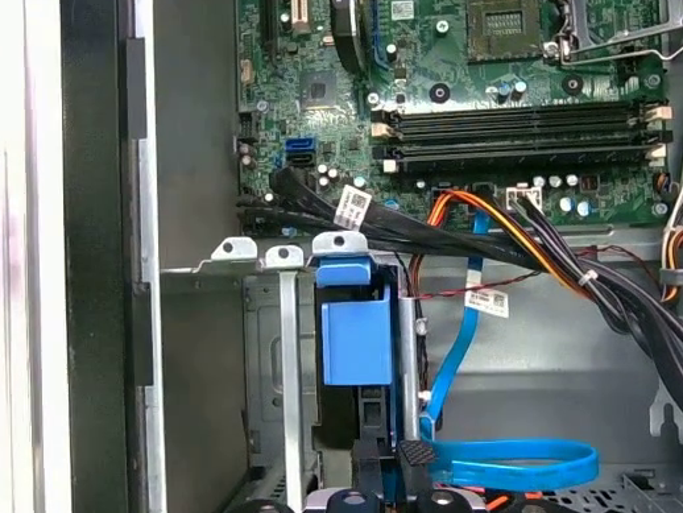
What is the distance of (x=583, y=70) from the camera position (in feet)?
0.96

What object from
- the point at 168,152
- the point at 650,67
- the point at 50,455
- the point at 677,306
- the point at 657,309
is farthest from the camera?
the point at 50,455

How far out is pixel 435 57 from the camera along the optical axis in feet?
1.00

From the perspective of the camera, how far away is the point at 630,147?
258mm

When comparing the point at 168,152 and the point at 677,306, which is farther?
the point at 677,306

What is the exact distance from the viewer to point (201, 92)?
239 millimetres

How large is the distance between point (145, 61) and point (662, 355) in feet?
0.71

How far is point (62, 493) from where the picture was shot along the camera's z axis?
34.4 cm

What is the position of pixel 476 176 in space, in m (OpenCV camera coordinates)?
(0.076, -0.045, 0.294)

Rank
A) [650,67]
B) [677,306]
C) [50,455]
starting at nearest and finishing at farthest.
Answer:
[677,306], [650,67], [50,455]

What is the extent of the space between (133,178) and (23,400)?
267 mm

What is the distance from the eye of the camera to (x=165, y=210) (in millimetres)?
173

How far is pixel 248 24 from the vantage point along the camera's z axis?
0.32 metres

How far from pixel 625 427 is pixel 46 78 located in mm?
433

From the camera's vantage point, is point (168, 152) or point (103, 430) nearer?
point (103, 430)

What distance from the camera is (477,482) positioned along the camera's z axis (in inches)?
6.23

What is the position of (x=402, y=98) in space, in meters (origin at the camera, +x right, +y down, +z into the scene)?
(0.036, -0.092, 0.304)

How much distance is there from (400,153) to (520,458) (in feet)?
0.58

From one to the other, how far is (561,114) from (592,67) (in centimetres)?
3.5

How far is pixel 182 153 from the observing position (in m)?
0.20

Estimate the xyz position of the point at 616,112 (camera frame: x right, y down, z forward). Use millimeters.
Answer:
(152, -79, 284)

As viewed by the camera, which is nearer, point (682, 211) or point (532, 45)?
point (682, 211)

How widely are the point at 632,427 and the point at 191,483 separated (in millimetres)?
247
